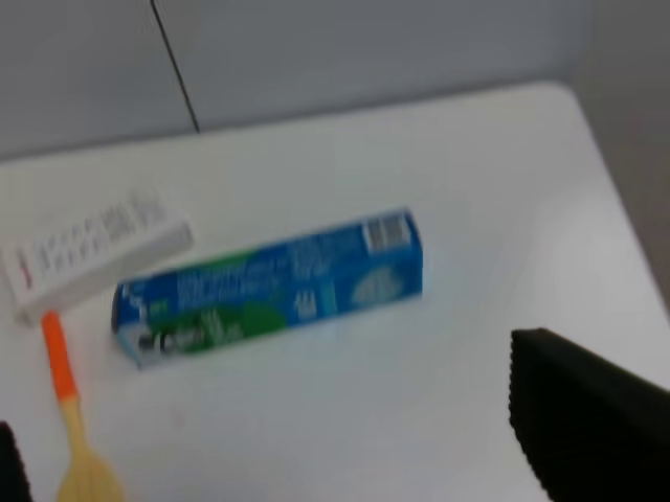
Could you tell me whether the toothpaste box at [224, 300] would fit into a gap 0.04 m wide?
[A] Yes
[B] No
B
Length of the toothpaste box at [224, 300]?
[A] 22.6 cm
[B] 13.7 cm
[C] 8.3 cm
A
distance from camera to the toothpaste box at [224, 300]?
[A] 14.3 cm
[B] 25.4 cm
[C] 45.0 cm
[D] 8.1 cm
C
